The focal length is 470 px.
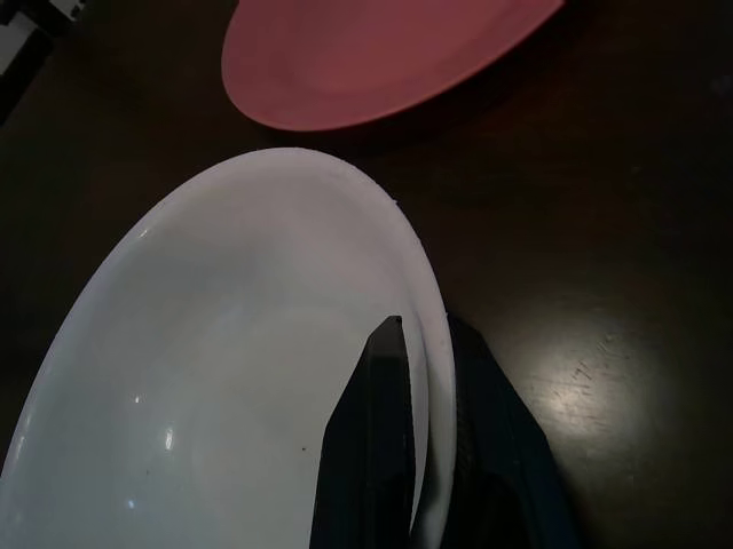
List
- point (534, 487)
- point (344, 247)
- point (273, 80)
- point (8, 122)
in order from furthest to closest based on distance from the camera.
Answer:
point (8, 122) > point (273, 80) > point (344, 247) > point (534, 487)

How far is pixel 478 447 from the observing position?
0.222ft

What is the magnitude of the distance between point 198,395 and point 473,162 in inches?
4.77

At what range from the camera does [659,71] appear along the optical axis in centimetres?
13.1

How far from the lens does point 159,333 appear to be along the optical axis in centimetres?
16.0

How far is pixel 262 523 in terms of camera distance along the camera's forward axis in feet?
0.423

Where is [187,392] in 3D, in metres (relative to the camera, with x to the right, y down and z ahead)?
(-0.062, 0.044, 0.159)

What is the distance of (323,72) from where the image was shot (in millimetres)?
215

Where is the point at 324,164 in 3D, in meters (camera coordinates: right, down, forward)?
(-0.010, -0.025, 0.111)

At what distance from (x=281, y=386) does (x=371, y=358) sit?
0.226 ft

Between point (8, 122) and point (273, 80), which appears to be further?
point (8, 122)

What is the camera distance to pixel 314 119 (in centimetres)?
18.2

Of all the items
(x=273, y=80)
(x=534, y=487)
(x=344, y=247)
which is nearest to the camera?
(x=534, y=487)

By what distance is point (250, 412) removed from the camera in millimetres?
145

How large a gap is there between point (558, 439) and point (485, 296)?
0.042m

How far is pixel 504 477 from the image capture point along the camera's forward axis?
6.4 centimetres

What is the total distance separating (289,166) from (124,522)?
0.119 meters

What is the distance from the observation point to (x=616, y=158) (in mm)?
128

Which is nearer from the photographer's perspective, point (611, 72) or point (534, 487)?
point (534, 487)

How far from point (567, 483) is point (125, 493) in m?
0.130

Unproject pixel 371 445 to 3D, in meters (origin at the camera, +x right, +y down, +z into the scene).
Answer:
(0.000, 0.026, 0.068)

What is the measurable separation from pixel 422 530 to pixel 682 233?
9.3cm

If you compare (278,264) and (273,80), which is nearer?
(278,264)
